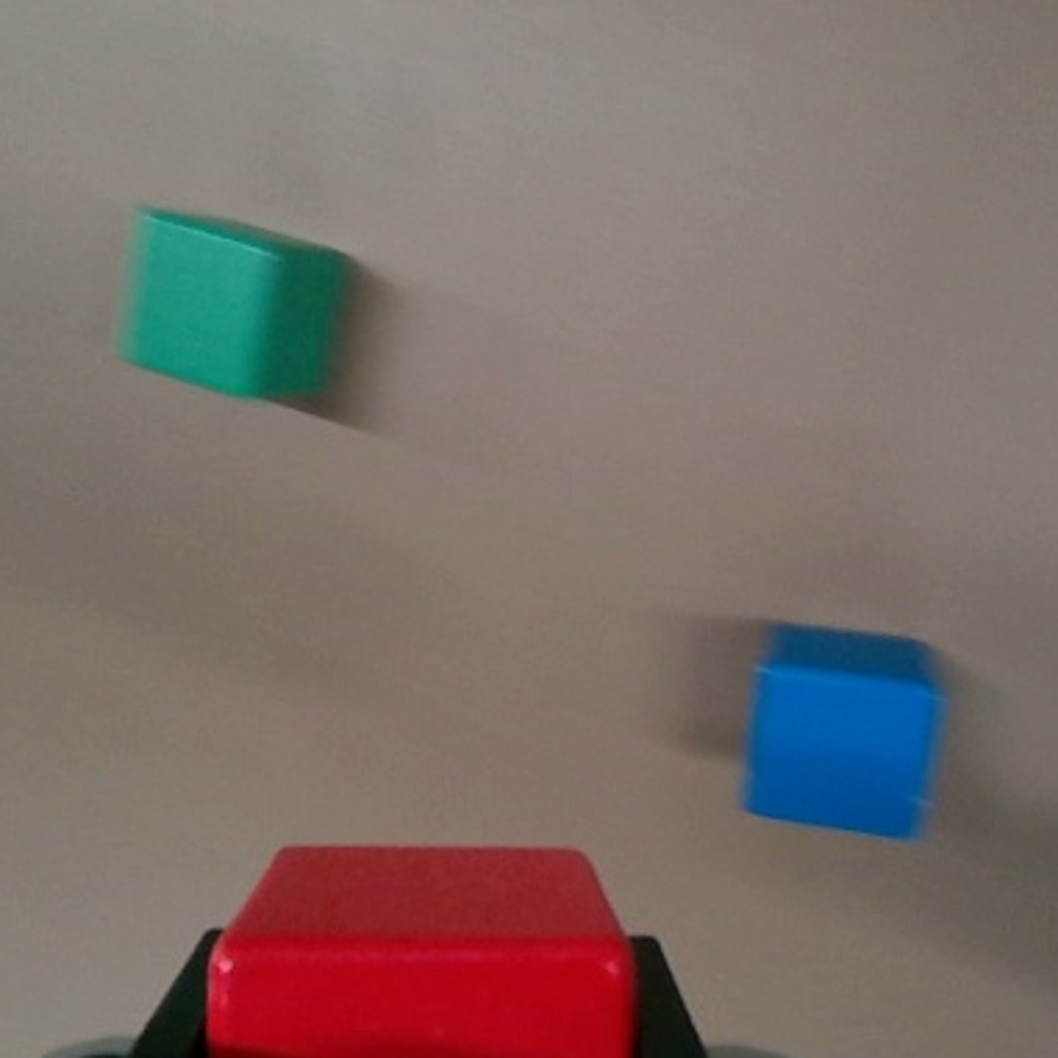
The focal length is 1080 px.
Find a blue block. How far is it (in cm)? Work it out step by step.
Location: (848, 706)
Opposite edges: (829, 825), (857, 633)
Span in the image = √((857 - 829)² + (825 - 633)²) = 194 px
True span ≈ 6.1 cm
Distance = focal length · true span / span in the image = 1080 · 6.1 / 194 = 34.0 cm
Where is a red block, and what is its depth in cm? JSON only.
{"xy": [423, 1006], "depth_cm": 12.9}
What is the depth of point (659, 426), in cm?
35.0
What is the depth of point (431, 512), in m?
0.380
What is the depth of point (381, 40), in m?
0.345
